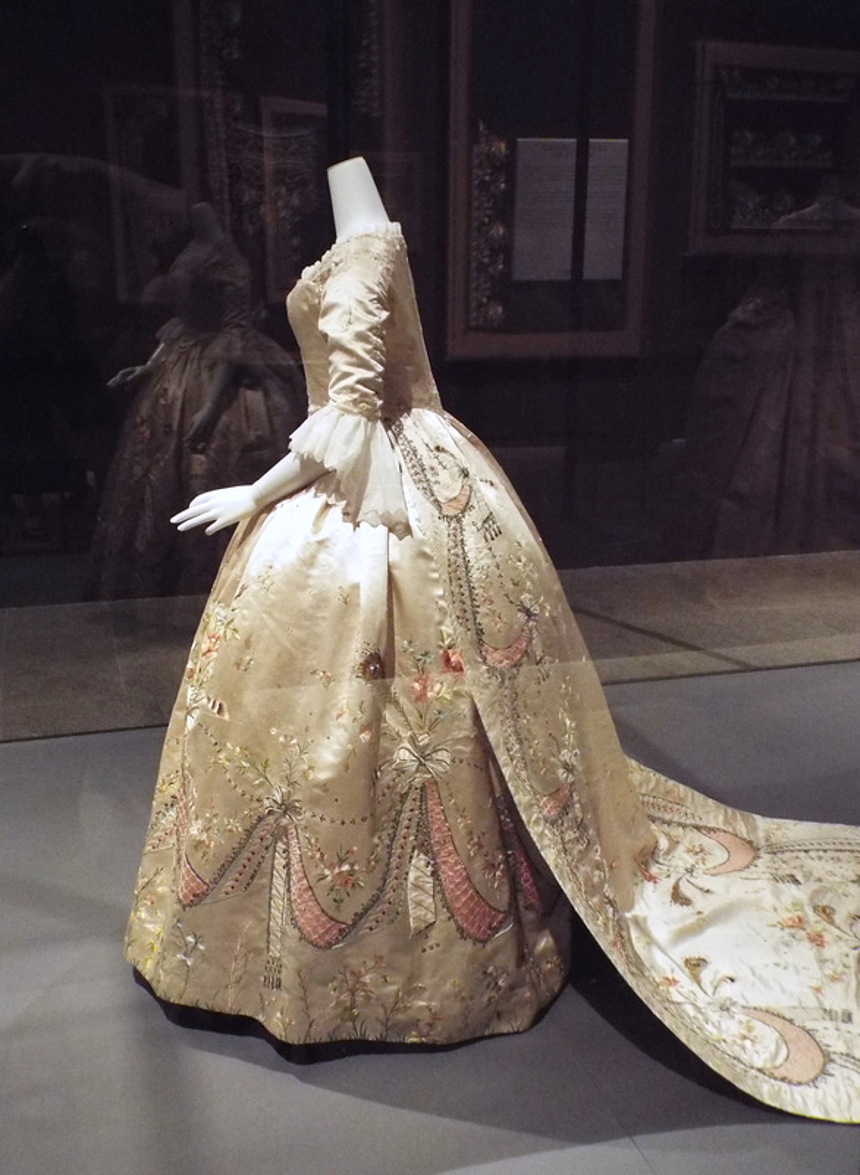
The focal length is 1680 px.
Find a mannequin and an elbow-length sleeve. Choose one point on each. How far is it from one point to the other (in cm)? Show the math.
Mannequin: at (294, 467), depth: about 279.1 cm
Elbow-length sleeve: at (355, 397), depth: about 269.0 cm
Difference in the image plane: about 15.1 cm
Depth difference = 279.1 - 269.0 = 10.1 cm
Straight-line distance = sqrt(difference in the image plane^2 + depth difference^2) = sqrt(15.1^2 + 10.1^2) = 18.2 cm
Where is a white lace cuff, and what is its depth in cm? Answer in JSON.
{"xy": [357, 466], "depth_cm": 270.8}
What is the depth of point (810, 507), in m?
3.459
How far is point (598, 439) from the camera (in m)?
3.332
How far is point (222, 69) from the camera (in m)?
2.841
